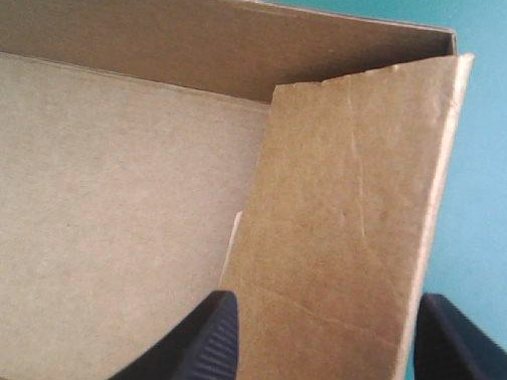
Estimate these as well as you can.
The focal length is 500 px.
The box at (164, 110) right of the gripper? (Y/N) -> N
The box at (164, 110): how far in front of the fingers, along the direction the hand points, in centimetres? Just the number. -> 17
